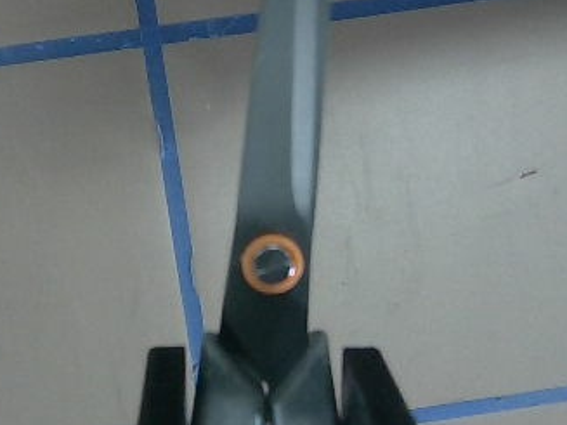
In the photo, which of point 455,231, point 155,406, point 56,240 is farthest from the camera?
point 455,231

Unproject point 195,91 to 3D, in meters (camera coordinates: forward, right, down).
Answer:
(0.420, -0.047, -0.064)

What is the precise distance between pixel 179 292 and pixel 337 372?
0.101 meters

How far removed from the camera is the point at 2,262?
43.2 centimetres

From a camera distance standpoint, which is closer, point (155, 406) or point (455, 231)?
point (155, 406)

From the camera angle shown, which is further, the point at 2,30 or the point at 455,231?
the point at 455,231

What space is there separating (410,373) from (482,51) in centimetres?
18.7

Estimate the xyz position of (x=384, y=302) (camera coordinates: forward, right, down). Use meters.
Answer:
(0.465, 0.056, 0.051)

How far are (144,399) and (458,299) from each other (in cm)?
35.6

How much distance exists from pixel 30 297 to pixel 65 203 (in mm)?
58

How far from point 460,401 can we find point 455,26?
8.51 inches

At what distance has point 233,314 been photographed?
146 millimetres

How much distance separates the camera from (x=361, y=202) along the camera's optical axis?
448 millimetres

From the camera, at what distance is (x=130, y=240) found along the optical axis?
43.7cm

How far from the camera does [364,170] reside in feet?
1.457

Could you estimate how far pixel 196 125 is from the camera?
42.5cm

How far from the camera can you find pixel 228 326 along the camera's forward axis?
146 mm

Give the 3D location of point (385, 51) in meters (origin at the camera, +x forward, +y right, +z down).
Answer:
(0.429, 0.054, -0.086)

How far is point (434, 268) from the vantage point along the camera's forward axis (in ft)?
1.523

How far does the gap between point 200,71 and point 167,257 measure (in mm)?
104

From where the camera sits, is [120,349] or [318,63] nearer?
[318,63]

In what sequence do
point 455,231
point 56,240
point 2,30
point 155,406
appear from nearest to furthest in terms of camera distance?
point 155,406 → point 2,30 → point 56,240 → point 455,231

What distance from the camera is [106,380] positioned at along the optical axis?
0.457m
